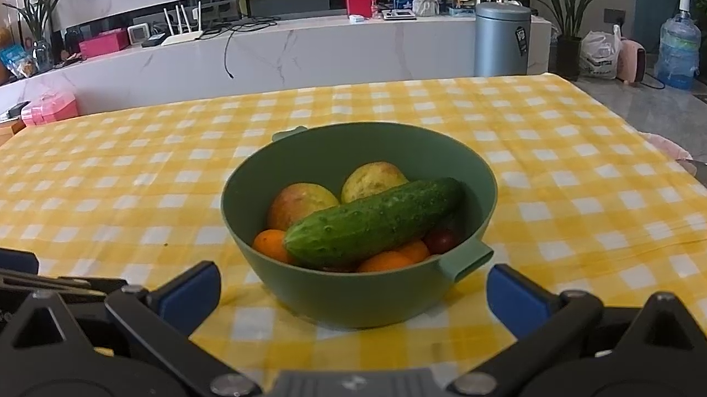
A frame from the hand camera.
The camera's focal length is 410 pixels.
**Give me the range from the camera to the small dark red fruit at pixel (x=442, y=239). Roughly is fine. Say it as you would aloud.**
Twelve inches.

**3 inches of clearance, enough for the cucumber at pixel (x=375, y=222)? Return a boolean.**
True

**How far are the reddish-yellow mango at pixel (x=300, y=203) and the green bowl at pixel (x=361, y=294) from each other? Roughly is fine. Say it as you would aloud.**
Four inches.

